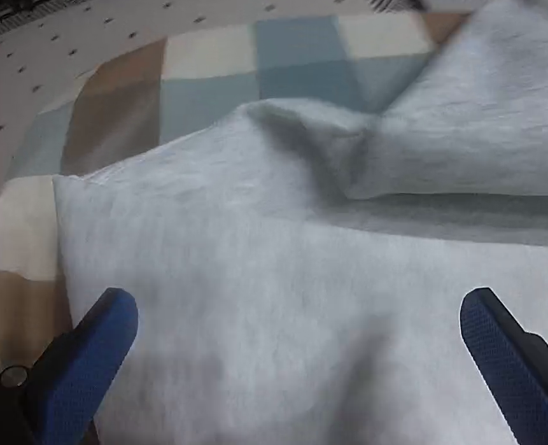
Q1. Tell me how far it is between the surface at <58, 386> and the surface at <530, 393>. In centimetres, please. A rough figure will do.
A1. ~10 centimetres

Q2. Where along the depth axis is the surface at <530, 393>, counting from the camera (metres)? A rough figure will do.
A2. ~0.07 metres

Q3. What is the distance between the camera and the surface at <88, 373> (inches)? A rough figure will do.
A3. ~3 inches

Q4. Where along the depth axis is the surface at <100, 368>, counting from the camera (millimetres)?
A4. ~87 millimetres

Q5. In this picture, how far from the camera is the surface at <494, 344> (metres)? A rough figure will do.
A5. ~0.09 metres

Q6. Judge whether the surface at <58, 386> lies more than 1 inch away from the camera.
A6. Yes

